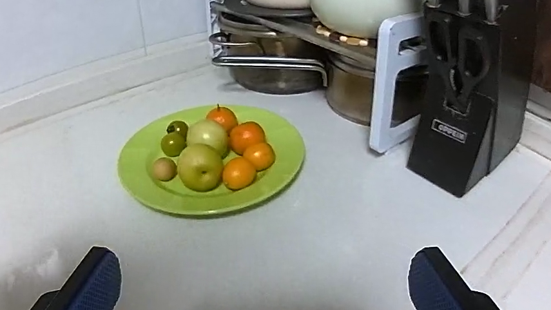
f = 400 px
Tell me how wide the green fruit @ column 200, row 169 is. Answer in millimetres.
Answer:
47 millimetres
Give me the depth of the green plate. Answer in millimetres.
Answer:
408 millimetres
